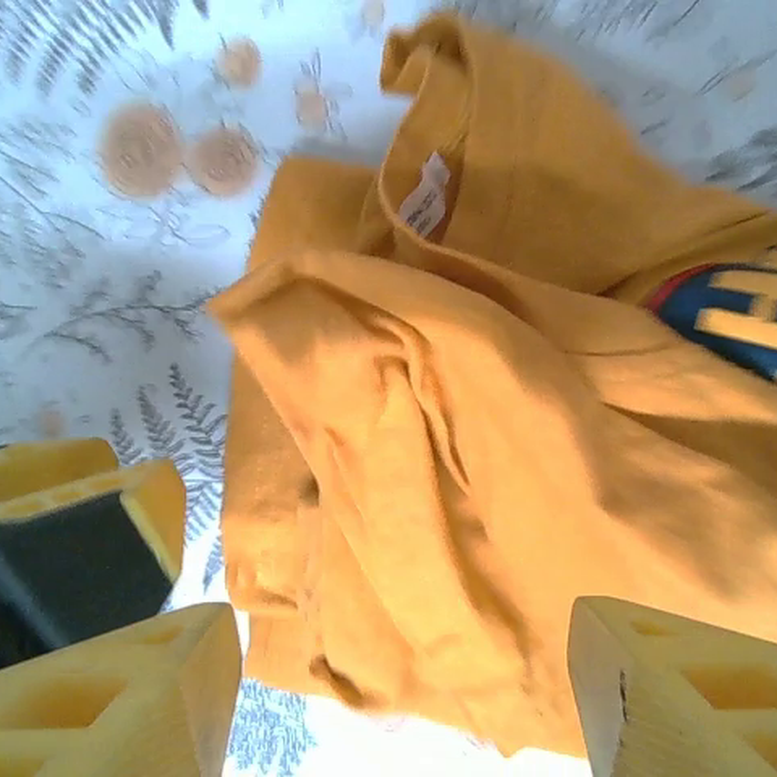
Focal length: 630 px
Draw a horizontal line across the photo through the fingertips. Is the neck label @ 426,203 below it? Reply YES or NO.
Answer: NO
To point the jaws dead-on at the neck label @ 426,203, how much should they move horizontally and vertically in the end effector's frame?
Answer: 0.9 cm right / 4.0 cm up
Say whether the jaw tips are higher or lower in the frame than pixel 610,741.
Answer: higher
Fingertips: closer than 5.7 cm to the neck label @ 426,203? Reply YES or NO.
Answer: NO
